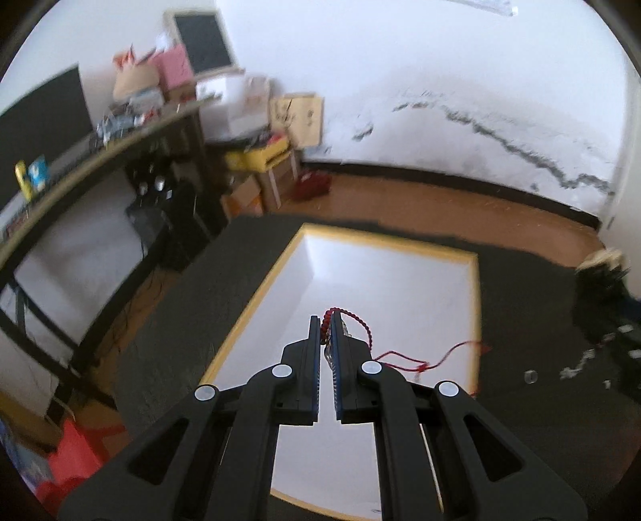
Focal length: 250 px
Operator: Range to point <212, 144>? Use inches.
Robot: ~41.5 inches
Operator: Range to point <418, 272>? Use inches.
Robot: ~12.7 inches
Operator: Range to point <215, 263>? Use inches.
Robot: ~18.3 inches
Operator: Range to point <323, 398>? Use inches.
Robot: ~10.5 inches
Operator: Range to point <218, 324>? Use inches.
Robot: ~14.2 inches
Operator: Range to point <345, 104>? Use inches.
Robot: ~50.6 inches
